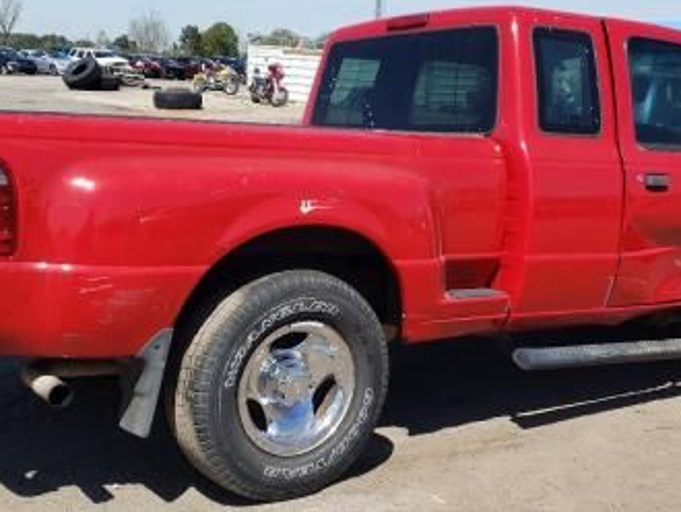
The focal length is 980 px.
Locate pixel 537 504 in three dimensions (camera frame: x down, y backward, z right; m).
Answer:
(0.96, -3.75, 0.76)

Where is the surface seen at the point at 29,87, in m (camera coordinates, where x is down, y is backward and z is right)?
(-6.39, -37.39, -11.79)

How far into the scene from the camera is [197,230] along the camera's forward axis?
3273 millimetres

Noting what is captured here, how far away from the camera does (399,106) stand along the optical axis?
481 centimetres

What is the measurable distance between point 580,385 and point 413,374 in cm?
92

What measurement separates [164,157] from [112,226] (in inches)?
11.5

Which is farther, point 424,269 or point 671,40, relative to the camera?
point 671,40

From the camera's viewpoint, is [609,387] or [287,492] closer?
[287,492]

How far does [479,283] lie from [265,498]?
1315 millimetres

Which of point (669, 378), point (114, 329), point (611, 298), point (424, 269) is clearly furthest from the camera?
point (669, 378)

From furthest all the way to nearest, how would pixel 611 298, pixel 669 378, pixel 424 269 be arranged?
pixel 669 378 > pixel 611 298 > pixel 424 269

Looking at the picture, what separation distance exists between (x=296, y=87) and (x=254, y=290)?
1485 inches

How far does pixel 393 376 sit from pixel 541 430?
99 centimetres

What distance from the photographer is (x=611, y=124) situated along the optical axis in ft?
14.6

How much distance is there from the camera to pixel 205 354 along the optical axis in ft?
11.1

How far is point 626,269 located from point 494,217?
0.82 metres

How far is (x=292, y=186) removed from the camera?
11.3ft

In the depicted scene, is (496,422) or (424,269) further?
(496,422)

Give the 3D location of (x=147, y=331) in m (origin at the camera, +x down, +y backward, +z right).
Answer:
(0.25, -3.28, -0.64)

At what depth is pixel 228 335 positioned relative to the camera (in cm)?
339

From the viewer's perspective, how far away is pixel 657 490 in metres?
3.96

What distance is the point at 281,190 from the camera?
3.44 meters

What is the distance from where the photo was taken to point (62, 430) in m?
4.28
